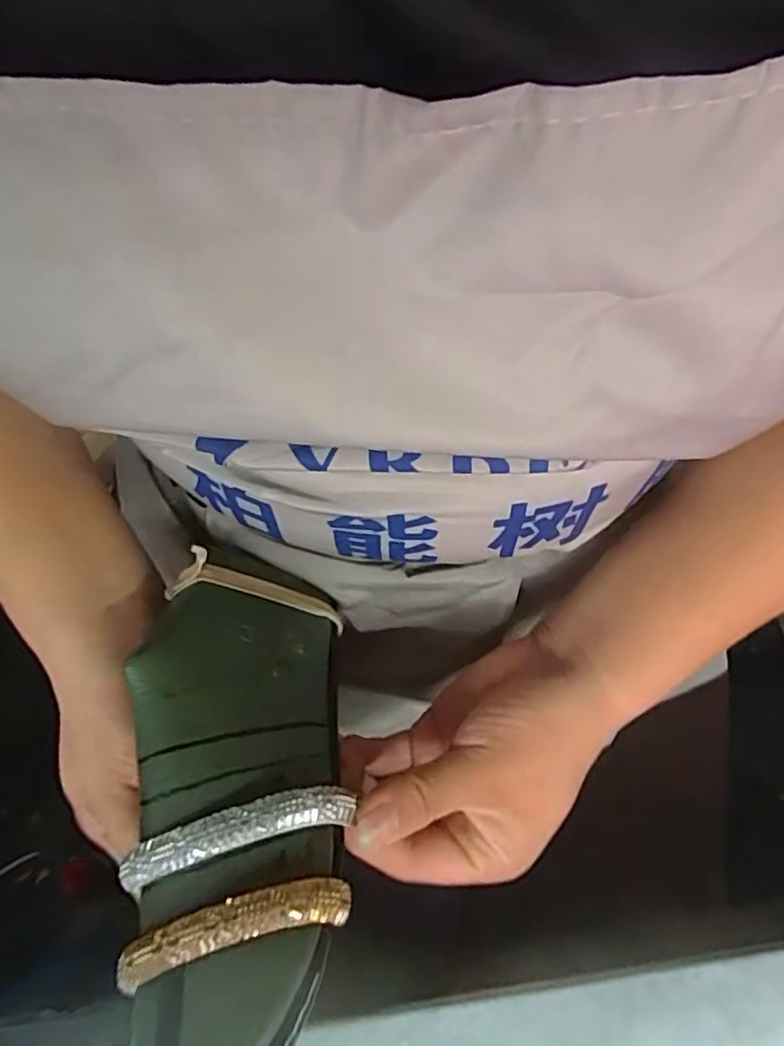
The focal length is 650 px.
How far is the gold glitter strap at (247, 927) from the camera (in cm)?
22.4
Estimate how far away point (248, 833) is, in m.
0.23
